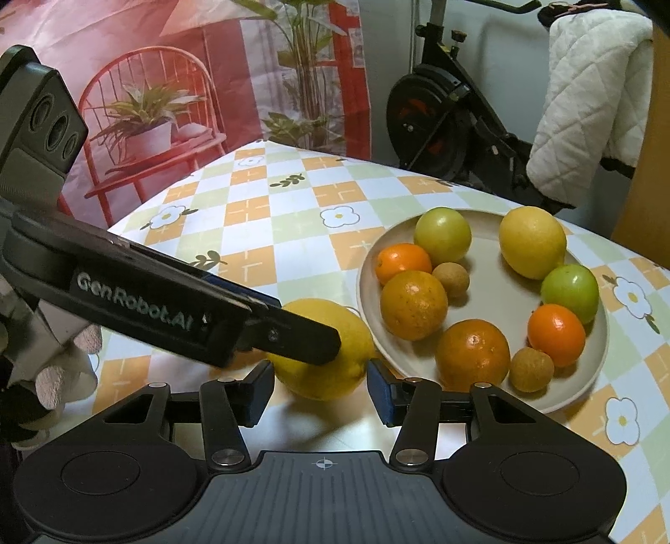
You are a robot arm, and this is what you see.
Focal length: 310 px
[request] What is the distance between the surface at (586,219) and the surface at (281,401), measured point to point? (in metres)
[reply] About 1.247 metres, straight-line.
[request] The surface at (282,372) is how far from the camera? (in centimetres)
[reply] It's about 14.8 centimetres away.
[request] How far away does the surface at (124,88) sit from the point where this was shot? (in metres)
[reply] The camera is 0.580 metres from the surface at (124,88).
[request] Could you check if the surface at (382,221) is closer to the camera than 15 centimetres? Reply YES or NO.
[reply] NO
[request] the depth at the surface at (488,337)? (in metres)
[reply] Around 0.149 metres.
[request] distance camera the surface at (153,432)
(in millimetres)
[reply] Close to 61 millimetres.
